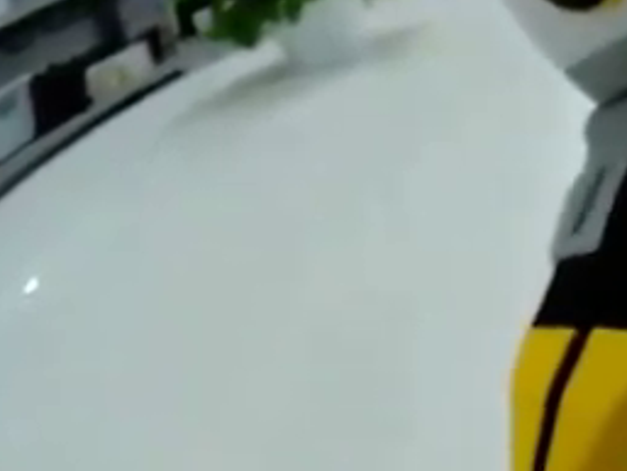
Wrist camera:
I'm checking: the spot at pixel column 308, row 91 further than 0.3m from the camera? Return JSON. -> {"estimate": true}
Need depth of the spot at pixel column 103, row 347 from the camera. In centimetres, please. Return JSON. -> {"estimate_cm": 30.0}
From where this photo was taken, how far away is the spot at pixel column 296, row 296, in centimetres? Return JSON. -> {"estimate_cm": 26.7}
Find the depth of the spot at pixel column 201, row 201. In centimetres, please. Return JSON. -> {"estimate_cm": 43.4}
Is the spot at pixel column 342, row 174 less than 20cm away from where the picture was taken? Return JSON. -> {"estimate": false}
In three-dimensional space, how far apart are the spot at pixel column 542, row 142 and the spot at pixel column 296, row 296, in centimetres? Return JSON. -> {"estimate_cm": 19.8}
